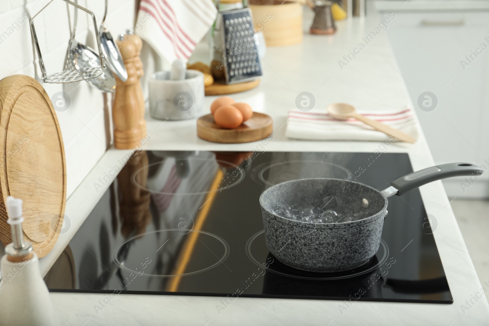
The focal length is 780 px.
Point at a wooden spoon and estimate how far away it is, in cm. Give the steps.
Position in the image: (378, 125)
Edge pixels: (329, 106), (415, 141)
Size in the image = √((415 − 329)² + (141 − 106)²) = 93 px
True size ≈ 21.5 cm
Depth = focal length × true size / size in the image = 780 × 21.5 / 93 = 180.3 cm
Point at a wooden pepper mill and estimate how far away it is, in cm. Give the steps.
Position in the image: (129, 97)
Edge pixels: (127, 148), (131, 35)
Size in the image = √((131 − 127)² + (148 − 35)²) = 113 px
True size ≈ 24.4 cm
Depth = focal length × true size / size in the image = 780 × 24.4 / 113 = 168.4 cm
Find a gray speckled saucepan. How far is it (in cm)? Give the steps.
Position in the image: (338, 235)
Edge pixels: (267, 243), (480, 170)
Size in the image = √((480 − 267)² + (243 − 170)²) = 225 px
True size ≈ 34.4 cm
Depth = focal length × true size / size in the image = 780 × 34.4 / 225 = 119.3 cm
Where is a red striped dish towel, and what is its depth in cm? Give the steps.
Position in the image: (348, 127)
Edge pixels: (287, 127), (417, 124)
Size in the image = √((417 − 287)² + (127 − 124)²) = 130 px
True size ≈ 29.5 cm
Depth = focal length × true size / size in the image = 780 × 29.5 / 130 = 177.0 cm
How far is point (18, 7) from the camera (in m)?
1.25
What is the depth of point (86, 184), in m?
1.52
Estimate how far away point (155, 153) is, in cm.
169.0
